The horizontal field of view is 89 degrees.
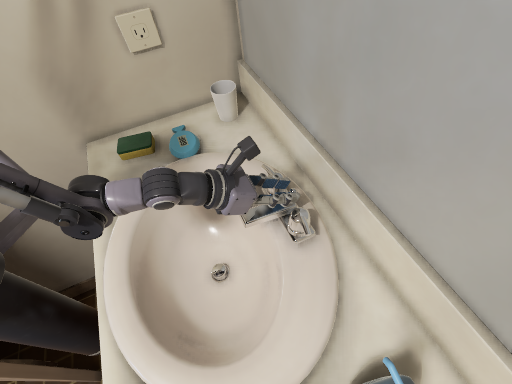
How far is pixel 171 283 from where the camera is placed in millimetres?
623

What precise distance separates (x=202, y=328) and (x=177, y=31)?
2.393ft

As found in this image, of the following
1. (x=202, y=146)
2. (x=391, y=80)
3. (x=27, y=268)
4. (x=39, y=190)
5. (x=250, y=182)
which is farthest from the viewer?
(x=27, y=268)

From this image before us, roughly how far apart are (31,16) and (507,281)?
0.92 metres

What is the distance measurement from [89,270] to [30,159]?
68.7 cm

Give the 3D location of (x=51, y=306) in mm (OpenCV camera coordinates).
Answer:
(-459, 257, 590)

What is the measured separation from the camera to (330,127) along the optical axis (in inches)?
19.45

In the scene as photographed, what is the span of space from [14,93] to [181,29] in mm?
437

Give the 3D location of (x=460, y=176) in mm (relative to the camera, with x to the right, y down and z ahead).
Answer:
(226, -17, 289)

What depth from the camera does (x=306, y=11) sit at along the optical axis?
1.403 feet

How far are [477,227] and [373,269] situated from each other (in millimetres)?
235

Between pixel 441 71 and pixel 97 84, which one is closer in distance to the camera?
pixel 441 71

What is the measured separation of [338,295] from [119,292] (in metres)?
0.41

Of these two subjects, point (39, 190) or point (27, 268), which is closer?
point (39, 190)

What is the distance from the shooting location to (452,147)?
28.5cm

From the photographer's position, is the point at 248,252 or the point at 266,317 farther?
the point at 248,252

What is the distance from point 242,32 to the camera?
28.32 inches

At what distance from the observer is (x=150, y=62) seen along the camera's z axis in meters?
0.71

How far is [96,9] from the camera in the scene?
1.939ft

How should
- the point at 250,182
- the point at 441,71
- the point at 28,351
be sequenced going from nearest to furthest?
the point at 441,71, the point at 250,182, the point at 28,351

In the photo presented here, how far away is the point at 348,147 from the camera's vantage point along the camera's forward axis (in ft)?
1.52

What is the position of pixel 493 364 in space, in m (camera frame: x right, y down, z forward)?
(0.298, 0.216, 0.329)

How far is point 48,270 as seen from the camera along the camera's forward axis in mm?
1134
